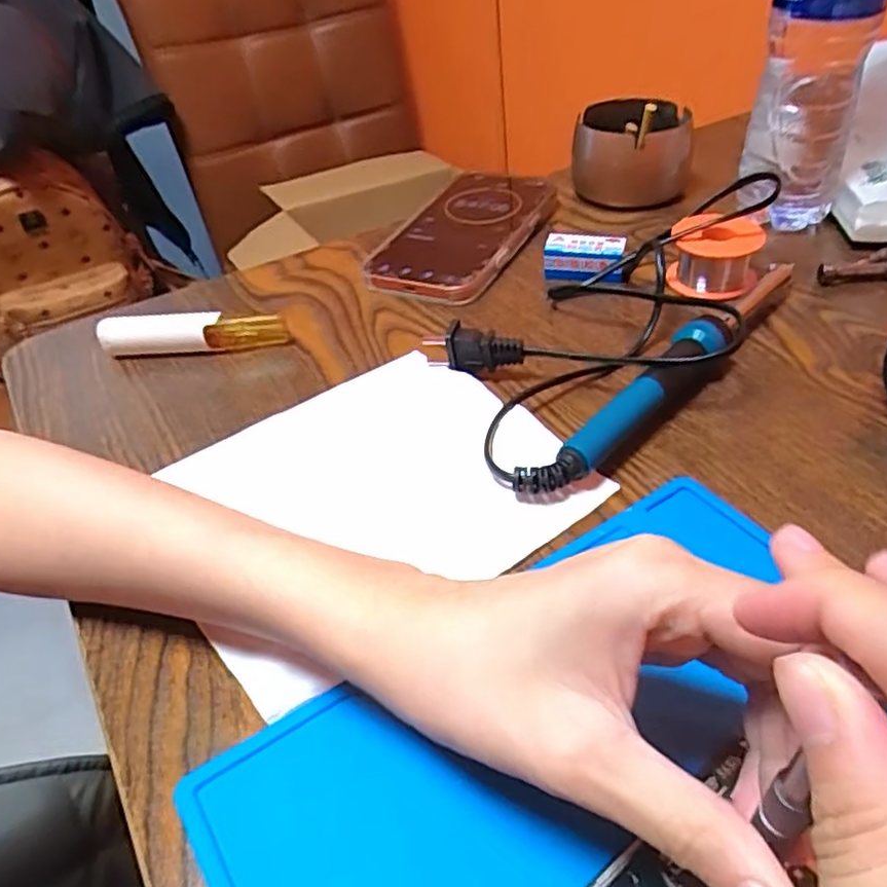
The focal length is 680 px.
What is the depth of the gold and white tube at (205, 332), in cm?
39.0
